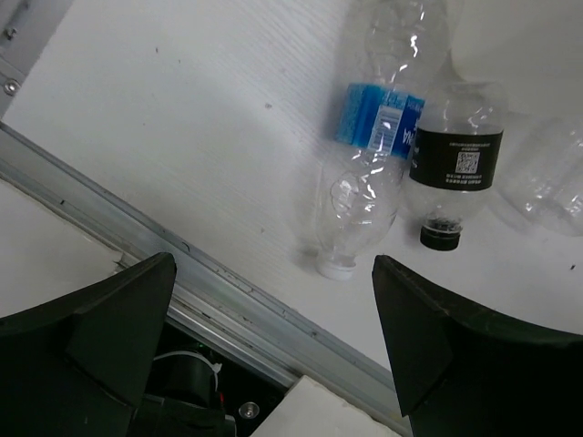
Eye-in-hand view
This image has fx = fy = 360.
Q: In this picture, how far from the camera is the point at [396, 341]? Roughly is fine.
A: Approximately 0.12 m
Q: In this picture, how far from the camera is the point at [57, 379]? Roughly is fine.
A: Approximately 0.08 m
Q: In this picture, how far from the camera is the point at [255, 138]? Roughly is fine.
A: Approximately 0.29 m
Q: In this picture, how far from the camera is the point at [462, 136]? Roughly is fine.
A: Approximately 0.25 m
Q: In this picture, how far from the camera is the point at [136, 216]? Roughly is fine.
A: Approximately 0.30 m
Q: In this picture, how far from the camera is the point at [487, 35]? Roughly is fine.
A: Approximately 0.24 m
